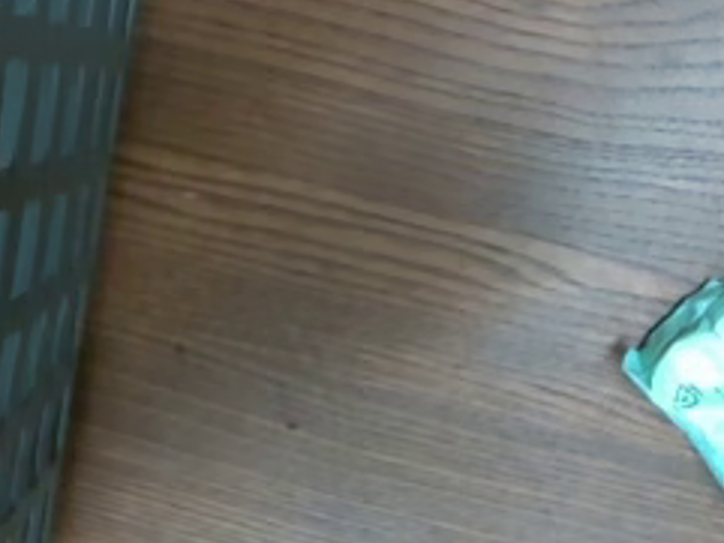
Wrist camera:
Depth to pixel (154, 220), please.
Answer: About 38.6 cm
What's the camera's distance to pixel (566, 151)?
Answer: About 36.3 cm
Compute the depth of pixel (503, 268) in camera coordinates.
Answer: About 37.3 cm
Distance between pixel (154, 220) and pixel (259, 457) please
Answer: About 10.2 cm
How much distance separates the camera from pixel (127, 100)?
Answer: About 38.0 cm
